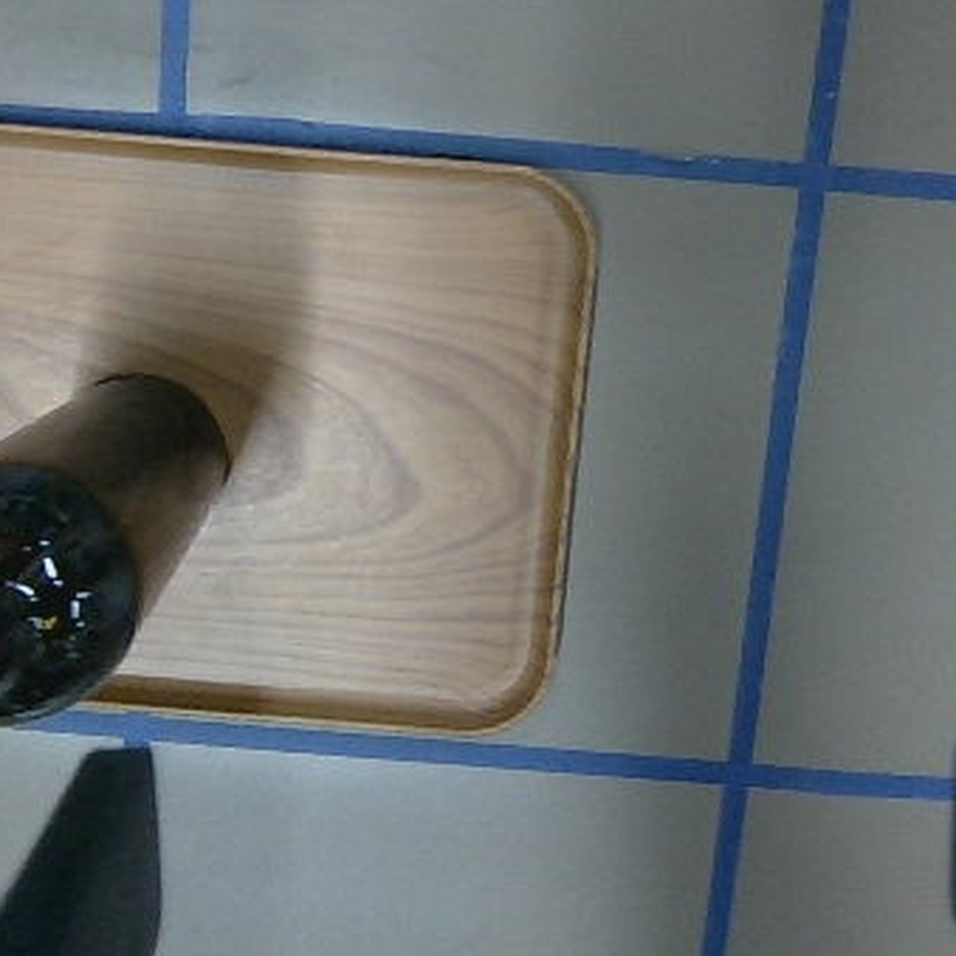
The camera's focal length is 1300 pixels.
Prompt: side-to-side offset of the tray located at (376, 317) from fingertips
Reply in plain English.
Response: I need to move sideways to line up with the tray, and the move is 3.9 cm to the left.

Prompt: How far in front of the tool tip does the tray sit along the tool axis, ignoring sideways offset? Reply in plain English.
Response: The forward offset of the tray from the gripper's fingertips along the tool axis is 34.1 cm.

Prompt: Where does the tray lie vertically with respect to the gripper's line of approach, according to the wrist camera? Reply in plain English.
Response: For the arm to point straight at the tray, its up/down shift in the gripper's own frame is 1.7 cm up.

